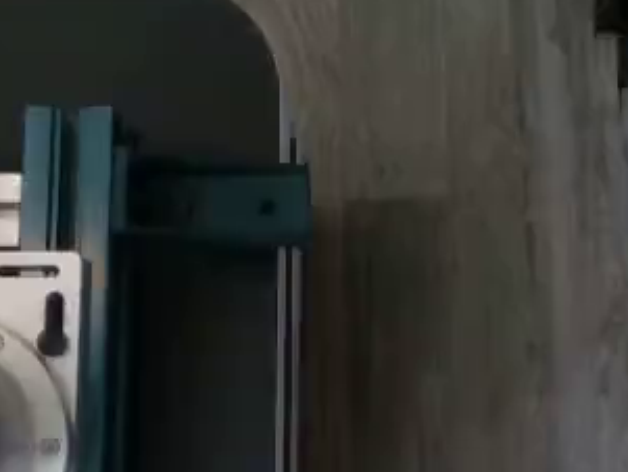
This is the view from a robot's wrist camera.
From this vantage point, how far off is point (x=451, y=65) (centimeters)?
105.1 cm.
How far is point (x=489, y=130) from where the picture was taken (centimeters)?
103.4 cm.
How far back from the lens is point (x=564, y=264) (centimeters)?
100.2 cm.
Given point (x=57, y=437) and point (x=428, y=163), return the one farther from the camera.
Point (x=428, y=163).
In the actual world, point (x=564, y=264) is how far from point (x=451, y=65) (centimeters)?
19.2 cm.
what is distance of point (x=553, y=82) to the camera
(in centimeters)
103.7 cm.
